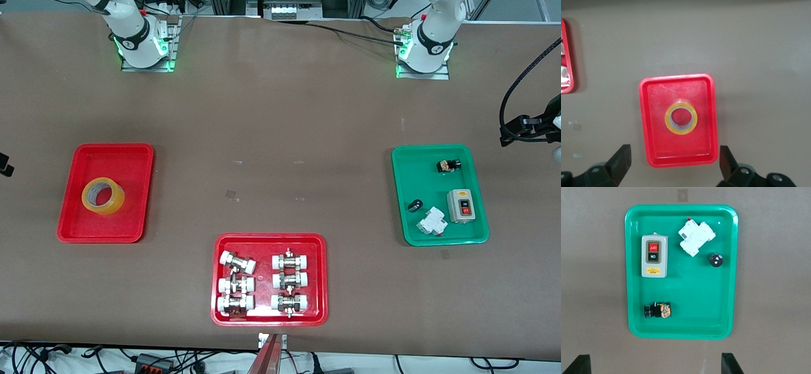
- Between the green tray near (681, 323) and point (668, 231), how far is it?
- 0.242 meters
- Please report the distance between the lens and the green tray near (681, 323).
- 0.591 meters
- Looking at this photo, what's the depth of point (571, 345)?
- 0.604 meters
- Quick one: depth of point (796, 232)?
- 0.542 meters
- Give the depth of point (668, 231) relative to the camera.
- 0.537 meters
